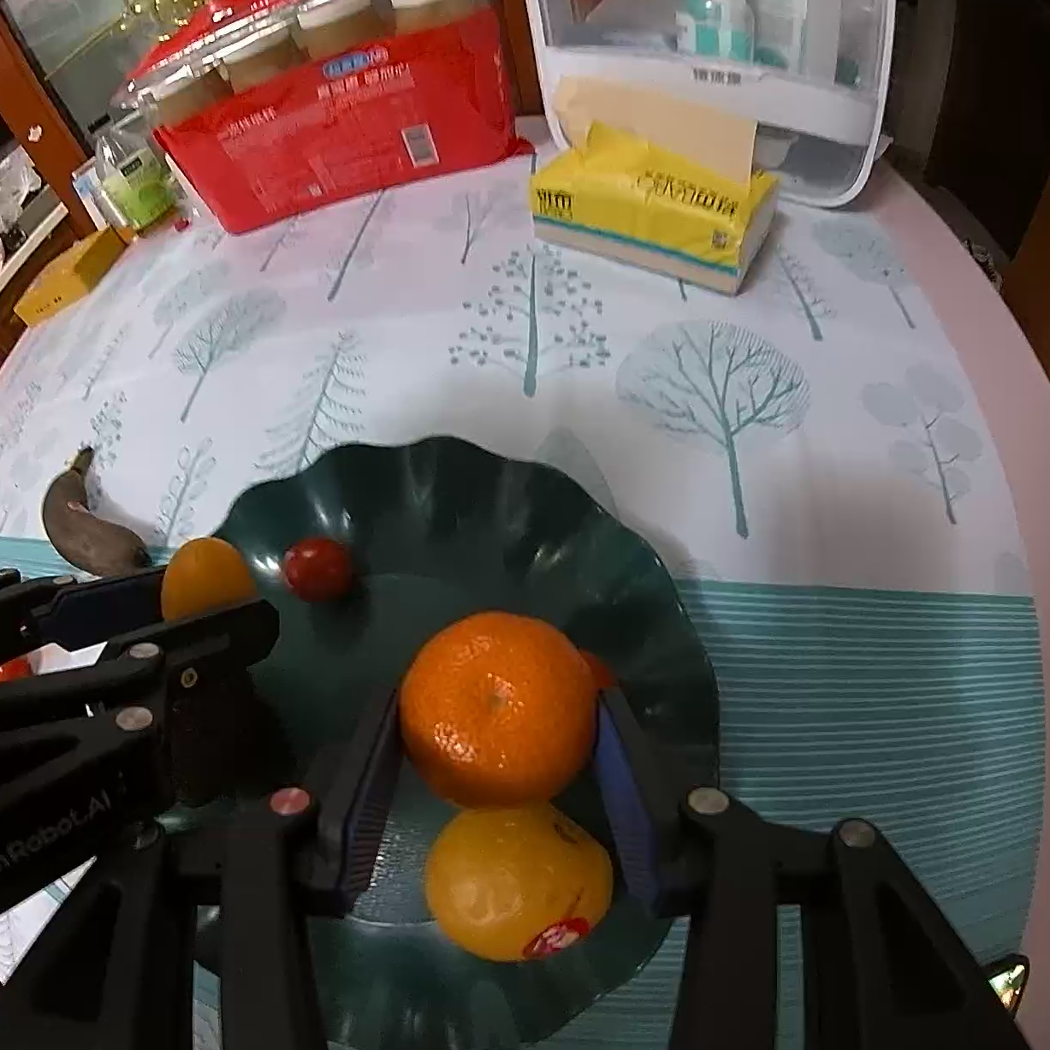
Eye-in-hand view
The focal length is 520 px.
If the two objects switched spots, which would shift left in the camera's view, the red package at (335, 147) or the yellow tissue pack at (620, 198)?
the yellow tissue pack
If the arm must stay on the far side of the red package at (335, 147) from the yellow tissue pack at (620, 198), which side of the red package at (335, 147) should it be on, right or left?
left
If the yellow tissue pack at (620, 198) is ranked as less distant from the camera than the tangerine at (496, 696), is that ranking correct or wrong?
wrong
